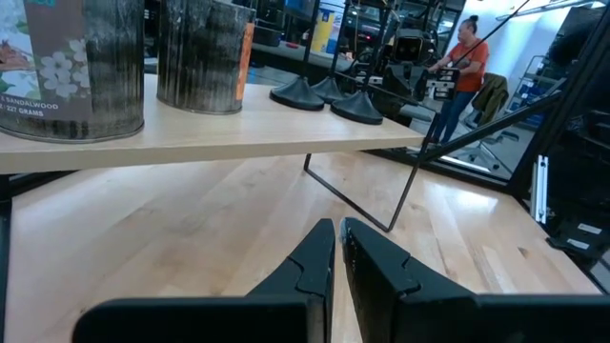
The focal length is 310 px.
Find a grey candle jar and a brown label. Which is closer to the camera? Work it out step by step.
Grey candle jar: pixel (206, 28), depth ≈ 23.2 cm
Brown label: pixel (246, 44), depth ≈ 25.8 cm
Compare the depths: 23.2 < 25.8
Answer: grey candle jar
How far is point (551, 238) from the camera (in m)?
0.529
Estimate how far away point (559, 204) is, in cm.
69.3
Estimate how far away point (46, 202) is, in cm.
33.2
